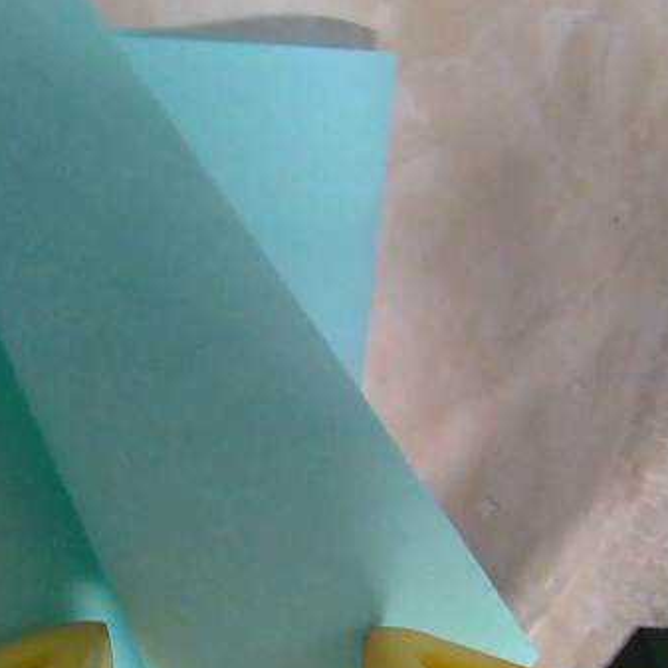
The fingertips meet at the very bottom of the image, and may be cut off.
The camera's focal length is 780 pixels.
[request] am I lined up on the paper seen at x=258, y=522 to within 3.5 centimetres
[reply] Yes.
